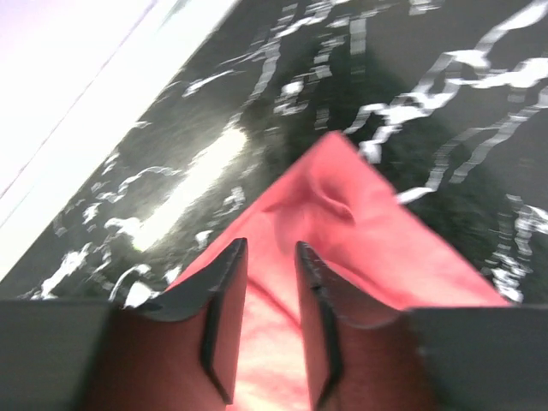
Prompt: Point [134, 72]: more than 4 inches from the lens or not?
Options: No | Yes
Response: Yes

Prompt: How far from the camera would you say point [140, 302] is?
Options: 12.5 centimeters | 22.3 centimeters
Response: 22.3 centimeters

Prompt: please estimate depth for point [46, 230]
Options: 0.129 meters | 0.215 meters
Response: 0.215 meters

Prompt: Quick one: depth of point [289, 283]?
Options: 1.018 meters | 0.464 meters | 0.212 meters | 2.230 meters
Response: 0.212 meters

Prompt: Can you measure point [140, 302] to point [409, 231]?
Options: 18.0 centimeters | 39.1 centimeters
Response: 18.0 centimeters

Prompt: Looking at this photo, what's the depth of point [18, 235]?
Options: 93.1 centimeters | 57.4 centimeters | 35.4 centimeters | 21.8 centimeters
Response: 21.8 centimeters

